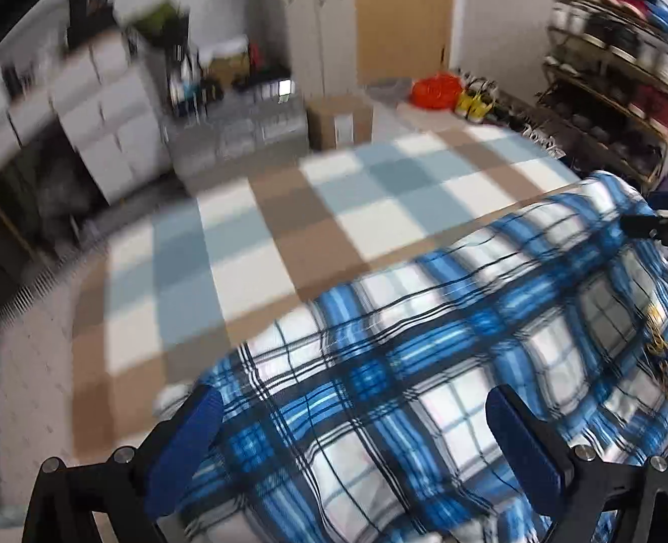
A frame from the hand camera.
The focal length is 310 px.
Depth of the spot at pixel x=588, y=203 from the viewer? Answer: 250 millimeters or so.
Looking at this photo, what's the depth of the spot at pixel x=426, y=183? Answer: Estimated at 305 millimeters.
Give the pixel coordinates of a checked cover. Answer: x=278, y=238
